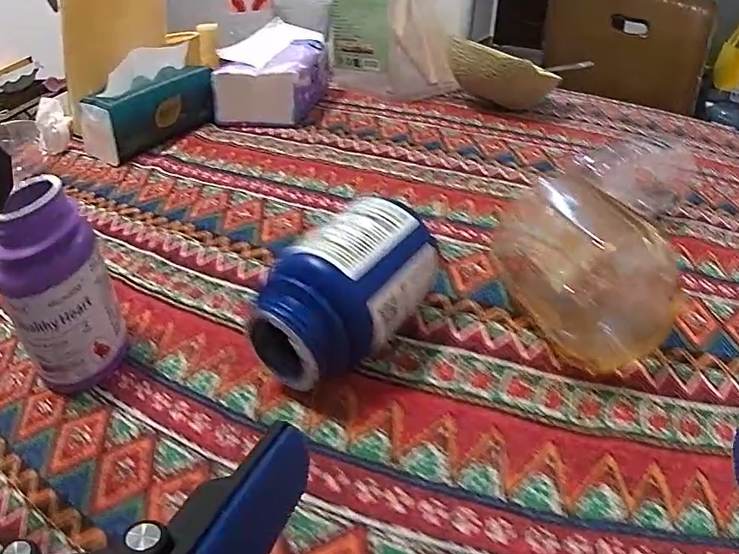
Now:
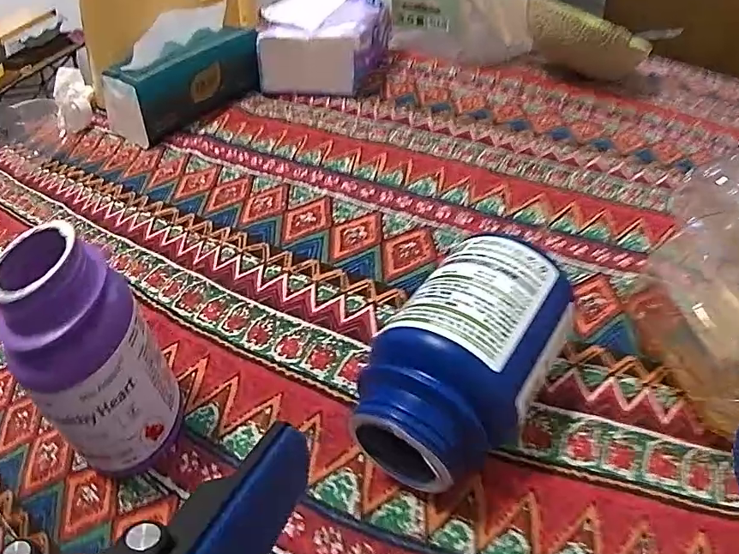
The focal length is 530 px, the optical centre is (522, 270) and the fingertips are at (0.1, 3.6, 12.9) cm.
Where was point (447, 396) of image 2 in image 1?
[317, 300]
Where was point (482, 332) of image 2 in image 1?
[345, 253]
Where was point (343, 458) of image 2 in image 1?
[246, 374]
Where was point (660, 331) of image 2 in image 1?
[522, 285]
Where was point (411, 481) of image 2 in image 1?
[291, 380]
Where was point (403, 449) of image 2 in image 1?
[278, 340]
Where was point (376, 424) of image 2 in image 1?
[258, 316]
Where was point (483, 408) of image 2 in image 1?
[344, 314]
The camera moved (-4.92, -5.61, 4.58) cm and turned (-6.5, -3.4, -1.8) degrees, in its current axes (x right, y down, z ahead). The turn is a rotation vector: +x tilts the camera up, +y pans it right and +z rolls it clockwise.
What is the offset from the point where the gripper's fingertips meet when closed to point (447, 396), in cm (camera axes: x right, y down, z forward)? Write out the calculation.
Same point in image 1: (317, 300)
Lens distortion: small
With the camera's turn undone = (317, 300) rotated by (6.5, 3.4, 1.8) degrees = (352, 234)
Parallax in y = 234 - 396 = -162 px
Pixels from centre = 234 - 270 = -36 px
Depth = (focal length * move down - pixels from centre * move ahead) / parallax = (530 * (-5.61) - (-36) * 4.58) / (-162) = (-2973.3 - (-164.88)) / (-162) = -2808.42 / (-162) = 17.3 cm
Right of the camera = (x - centre x) * depth / focal length = (447 - 522) * 17.3 / 530 = -2.4 cm
Down from the camera = (y - centre y) * depth / focal length = (396 - 270) * 17.3 / 530 = 4.1 cm
From the fingertips = (right, down, depth) - fingertips = (-2.4, 4.1, 17.3) - (0.1, 3.6, 12.9) = (-2.5, 0.5, 4.4) cm
Is that point where the fingertips would close? no
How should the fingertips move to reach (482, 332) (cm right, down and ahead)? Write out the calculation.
Same point in image 1: (345, 253)
Lens distortion: small
With the camera's turn undone = (345, 253) rotated by (6.5, 3.4, 1.8) degrees = (379, 188)
Parallax in y = 188 - 332 = -144 px
Pixels from centre = 188 - 270 = -82 px
Depth = (focal length * move down - pixels from centre * move ahead) / parallax = (530 * (-5.61) - (-82) * 4.58) / (-144) = (-2973.3 - (-375.56)) / (-144) = -2597.74 / (-144) = 18.0 cm
Right of the camera = (x - centre x) * depth / focal length = (482 - 522) * 18.0 / 530 = -1.4 cm
Down from the camera = (y - centre y) * depth / focal length = (332 - 270) * 18.0 / 530 = 2.1 cm
From the fingertips = (right, down, depth) - fingertips = (-1.4, 2.1, 18.0) - (0.1, 3.6, 12.9) = (-1.5, -1.5, 5.1) cm
Is that point where the fingertips would close? no
